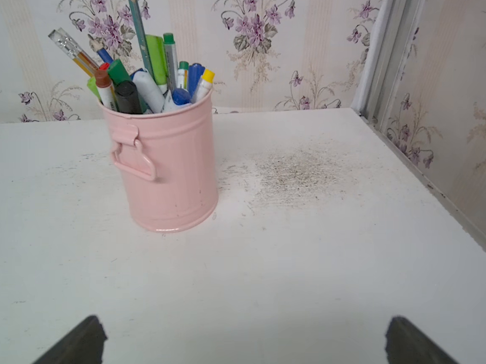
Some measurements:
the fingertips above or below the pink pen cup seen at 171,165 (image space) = below
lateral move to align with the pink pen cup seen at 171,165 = 5.6 centimetres to the left
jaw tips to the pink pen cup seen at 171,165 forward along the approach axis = 14.9 centimetres
